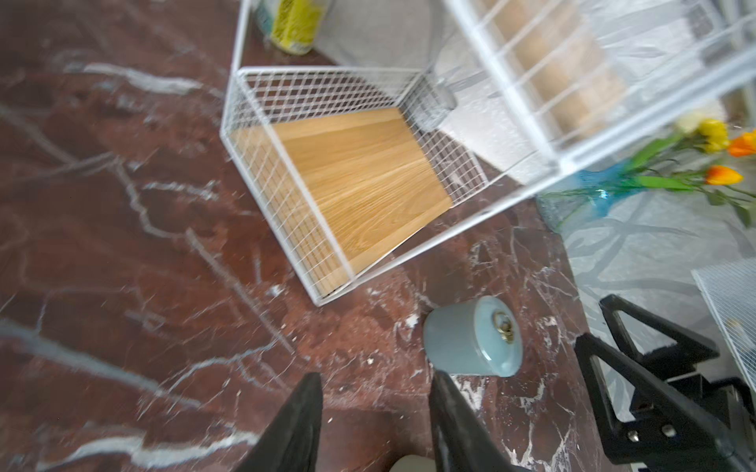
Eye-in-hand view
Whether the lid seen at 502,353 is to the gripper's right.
Yes.
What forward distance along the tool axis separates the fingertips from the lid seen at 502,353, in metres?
About 0.134 metres.
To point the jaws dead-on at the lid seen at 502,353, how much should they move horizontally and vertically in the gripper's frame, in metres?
Right 0.133 metres, down 0.142 metres.
